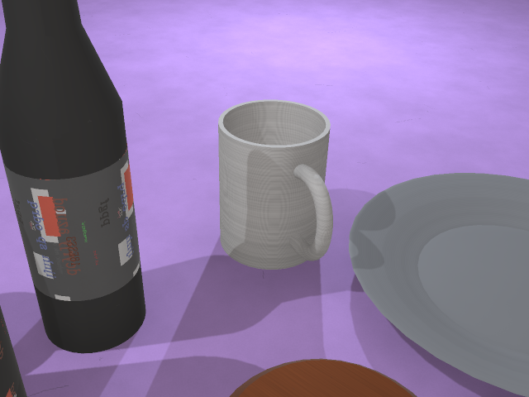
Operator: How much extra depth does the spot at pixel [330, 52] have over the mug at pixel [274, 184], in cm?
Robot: 43.3 cm
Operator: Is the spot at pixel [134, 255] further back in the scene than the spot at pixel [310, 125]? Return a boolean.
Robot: false
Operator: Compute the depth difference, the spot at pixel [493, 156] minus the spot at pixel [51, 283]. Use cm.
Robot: 24.3 cm
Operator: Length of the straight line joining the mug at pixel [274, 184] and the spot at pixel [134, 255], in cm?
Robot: 9.6 cm
